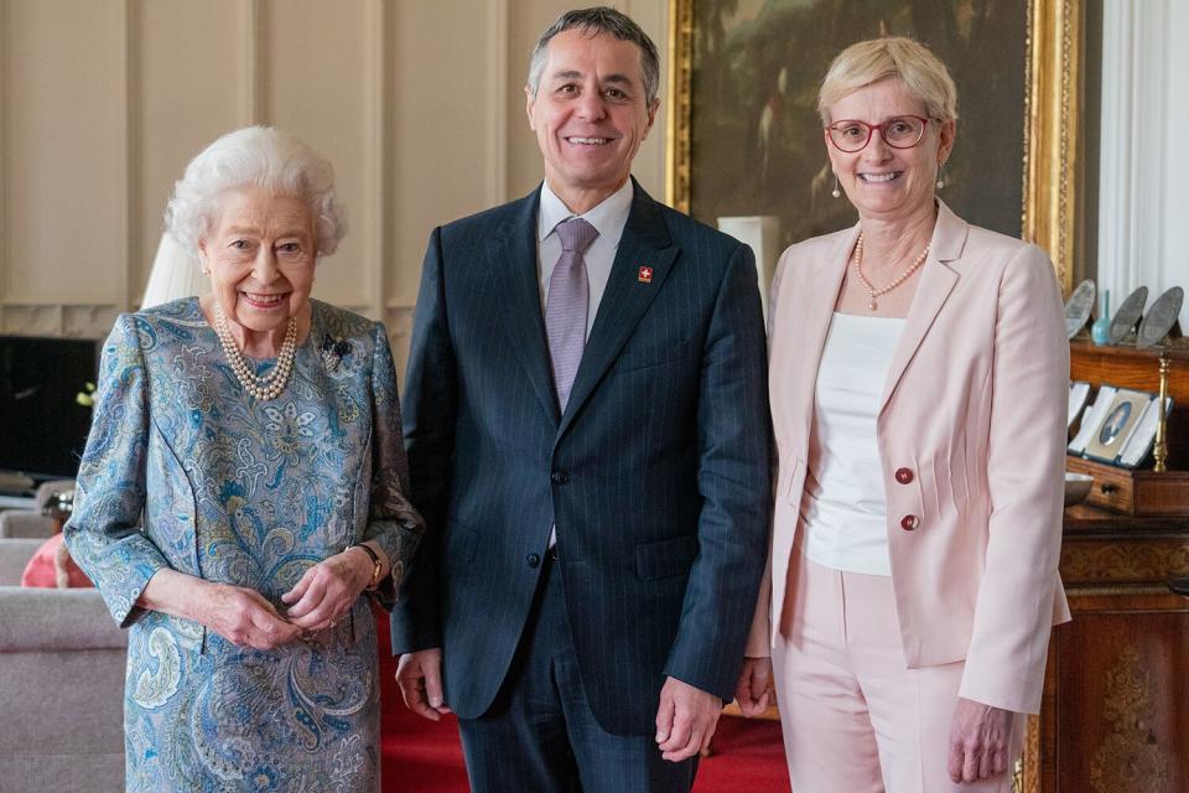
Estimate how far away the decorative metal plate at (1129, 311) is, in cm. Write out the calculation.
Endpoints: (1141, 286), (1115, 344)
Actual size ≈ 18.9 cm
Size in pixels = √((1141 - 1115)² + (344 - 286)²) = 64 px
Focal length ≈ 1340 px
Distance from the camera = focal length × actual size / size in pixels = 1340 × 18.9 / 64 = 395.7 cm
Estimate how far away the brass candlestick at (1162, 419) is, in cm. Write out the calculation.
Endpoints: (1164, 350), (1159, 472)
Actual size ≈ 31.2 cm
Size in pixels = √((1164 - 1159)² + (472 - 350)²) = 122 px
Distance from the camera = focal length × actual size / size in pixels = 1340 × 31.2 / 122 = 342.7 cm
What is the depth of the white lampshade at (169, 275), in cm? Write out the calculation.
Endpoints: (165, 232), (165, 303)
Actual size ≈ 24.0 cm
Size in pixels = 303 - 232 = 71 px
Distance from the camera = focal length × actual size / size in pixels = 1340 × 24.0 / 71 = 453.0 cm
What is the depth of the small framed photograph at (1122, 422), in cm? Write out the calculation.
Endpoints: (1137, 391), (1098, 461)
Actual size ≈ 22.1 cm
Size in pixels = √((1137 - 1098)² + (461 - 391)²) = 80 px
Distance from the camera = focal length × actual size / size in pixels = 1340 × 22.1 / 80 = 370.2 cm
